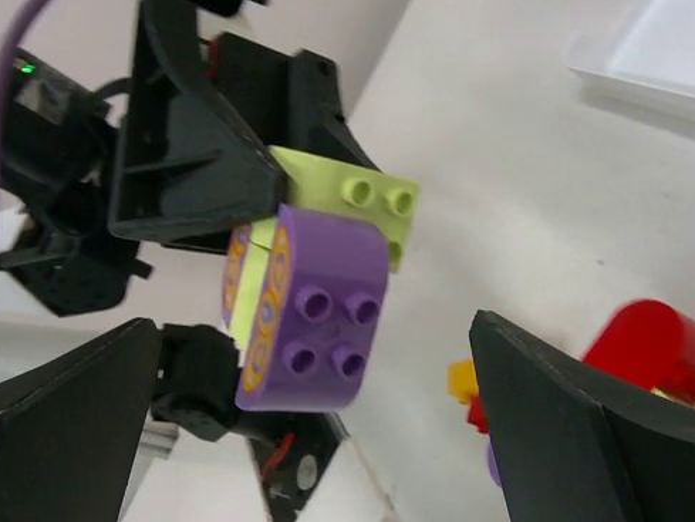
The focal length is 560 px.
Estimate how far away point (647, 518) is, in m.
0.066
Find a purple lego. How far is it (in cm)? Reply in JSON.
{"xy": [326, 276], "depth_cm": 15.5}
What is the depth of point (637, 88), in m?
0.301
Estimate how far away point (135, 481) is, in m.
0.889
